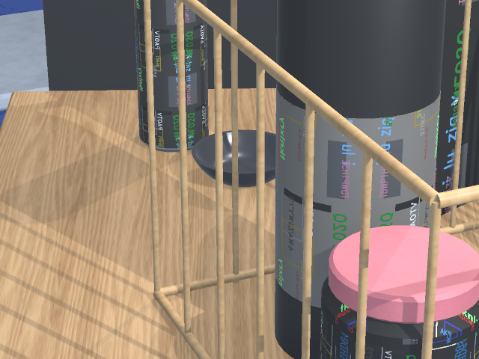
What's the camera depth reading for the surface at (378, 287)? about 655 millimeters
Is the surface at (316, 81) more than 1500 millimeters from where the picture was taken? no
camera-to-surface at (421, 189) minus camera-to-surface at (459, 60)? about -399 millimeters
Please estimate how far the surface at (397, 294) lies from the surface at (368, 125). about 96 millimeters
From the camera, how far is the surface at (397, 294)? about 649 millimeters
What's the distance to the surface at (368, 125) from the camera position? about 698 millimeters
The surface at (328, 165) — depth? about 712 millimeters
